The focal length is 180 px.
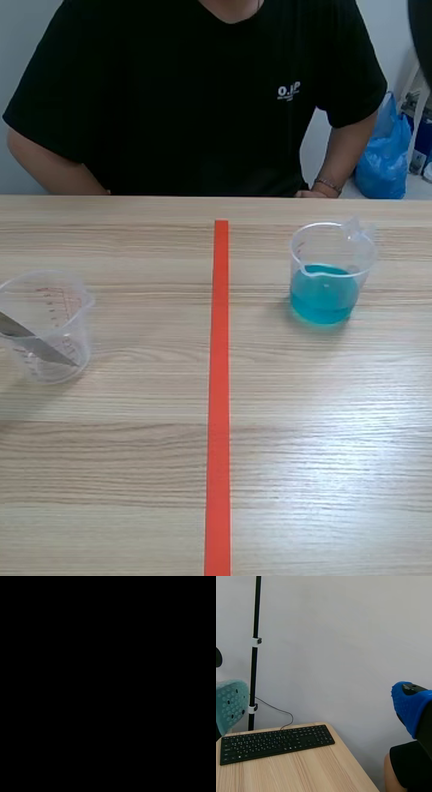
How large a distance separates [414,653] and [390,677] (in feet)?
0.44

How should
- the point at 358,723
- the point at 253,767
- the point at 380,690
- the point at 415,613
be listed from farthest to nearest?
the point at 358,723 → the point at 380,690 → the point at 415,613 → the point at 253,767

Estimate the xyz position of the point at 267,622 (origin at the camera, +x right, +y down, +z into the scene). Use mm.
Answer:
(-252, -280, 810)

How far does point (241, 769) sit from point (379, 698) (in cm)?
58.1

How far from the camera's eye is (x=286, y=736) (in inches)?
28.19

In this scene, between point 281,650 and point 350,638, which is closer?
point 350,638

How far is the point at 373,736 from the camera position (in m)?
0.83

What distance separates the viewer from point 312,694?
0.86 meters

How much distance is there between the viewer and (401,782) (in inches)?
23.89

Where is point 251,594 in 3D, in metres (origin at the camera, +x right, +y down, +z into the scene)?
(-0.322, -0.399, 0.796)

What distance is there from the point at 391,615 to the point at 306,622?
0.35m

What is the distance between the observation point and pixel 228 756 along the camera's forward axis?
590 mm

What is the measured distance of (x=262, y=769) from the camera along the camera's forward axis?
22.91 inches

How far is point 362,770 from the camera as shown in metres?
0.65

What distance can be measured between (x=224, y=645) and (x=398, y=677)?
33.92 inches

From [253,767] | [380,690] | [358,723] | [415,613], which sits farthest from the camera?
[358,723]

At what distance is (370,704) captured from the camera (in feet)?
2.60

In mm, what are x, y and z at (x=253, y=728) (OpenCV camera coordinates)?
(-308, 195, 789)

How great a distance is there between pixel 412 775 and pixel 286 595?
2.780ft

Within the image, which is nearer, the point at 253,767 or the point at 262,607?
the point at 253,767

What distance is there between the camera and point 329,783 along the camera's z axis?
0.57 m

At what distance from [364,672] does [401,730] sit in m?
0.32

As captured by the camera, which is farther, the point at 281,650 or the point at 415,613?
the point at 281,650
